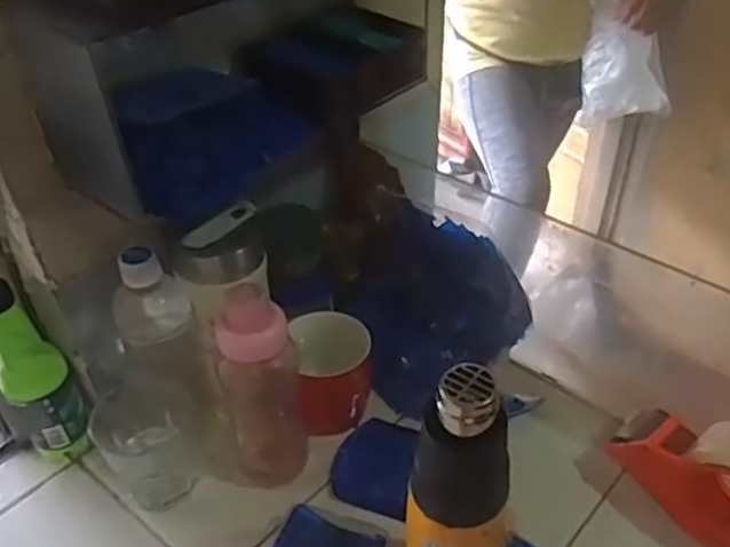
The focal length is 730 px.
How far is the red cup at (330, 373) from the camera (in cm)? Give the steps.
Edge pixels: (325, 311), (341, 433)
True span ~ 11.8 cm
Span in the image = sqrt((341 - 325)**2 + (433 - 311)**2) = 123 px
Distance = focal length * true span / span in the image = 730 * 11.8 / 123 = 70.0 cm
